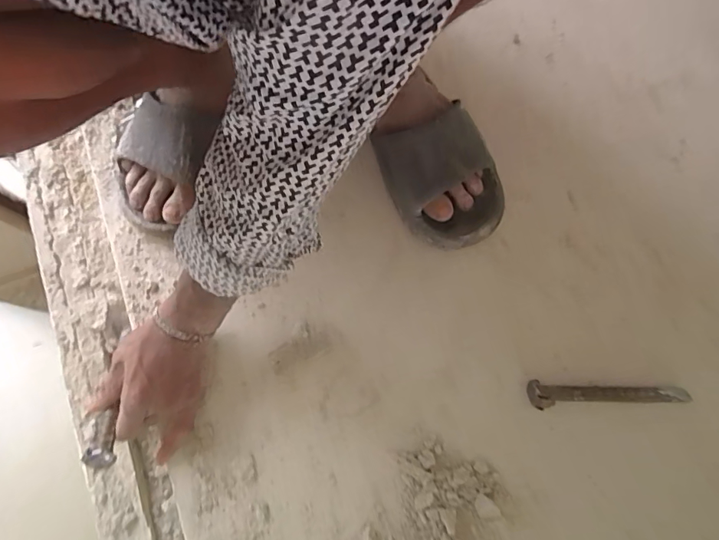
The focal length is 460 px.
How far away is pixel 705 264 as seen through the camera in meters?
0.536

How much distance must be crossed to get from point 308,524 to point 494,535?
0.608ft

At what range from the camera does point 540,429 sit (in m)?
0.487

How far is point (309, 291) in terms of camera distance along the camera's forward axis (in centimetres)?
51.8

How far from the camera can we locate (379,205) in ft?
1.758

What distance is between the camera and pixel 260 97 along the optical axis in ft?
0.790

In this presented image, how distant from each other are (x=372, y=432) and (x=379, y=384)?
49 mm

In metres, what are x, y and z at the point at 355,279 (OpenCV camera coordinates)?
(-0.005, 0.011, 0.522)

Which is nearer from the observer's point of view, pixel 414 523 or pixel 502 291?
pixel 414 523

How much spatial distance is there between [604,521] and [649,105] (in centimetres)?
49.7

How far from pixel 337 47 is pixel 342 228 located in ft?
1.074

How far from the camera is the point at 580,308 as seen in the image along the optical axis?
51.6 centimetres

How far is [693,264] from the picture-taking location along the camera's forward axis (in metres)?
0.533

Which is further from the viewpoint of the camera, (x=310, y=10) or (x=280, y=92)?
(x=280, y=92)

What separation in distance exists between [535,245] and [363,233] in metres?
0.201

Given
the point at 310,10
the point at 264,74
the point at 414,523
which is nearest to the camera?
the point at 310,10

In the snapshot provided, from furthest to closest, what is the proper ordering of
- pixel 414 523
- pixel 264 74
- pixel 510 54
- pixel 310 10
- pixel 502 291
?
pixel 510 54
pixel 502 291
pixel 414 523
pixel 264 74
pixel 310 10

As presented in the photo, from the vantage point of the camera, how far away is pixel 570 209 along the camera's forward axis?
0.545 meters

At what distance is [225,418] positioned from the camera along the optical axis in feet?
1.594

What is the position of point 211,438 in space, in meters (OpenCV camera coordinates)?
(-0.155, 0.176, 0.481)

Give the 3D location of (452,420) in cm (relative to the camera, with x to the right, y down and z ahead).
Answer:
(9.8, 15.9, 48.5)

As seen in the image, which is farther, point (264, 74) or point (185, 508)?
point (185, 508)

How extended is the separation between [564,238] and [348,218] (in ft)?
0.833
